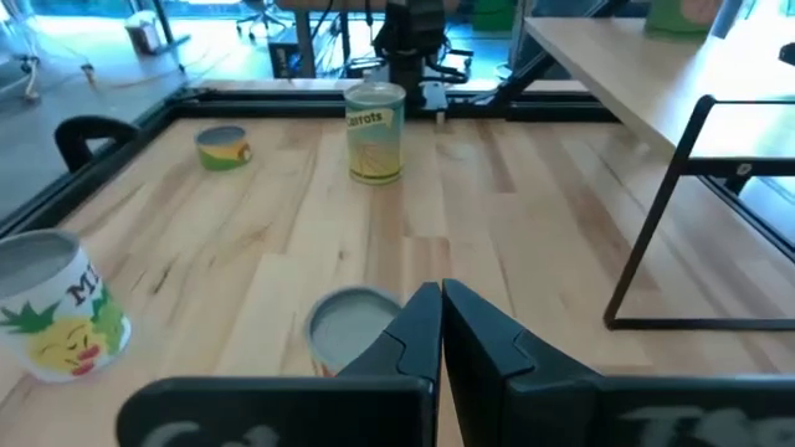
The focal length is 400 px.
The estimated width of the yellow-green can at (x=374, y=98) is 5.9 centimetres.
The overall length of the yellow-green can at (x=374, y=98) works out to 11.3 centimetres.
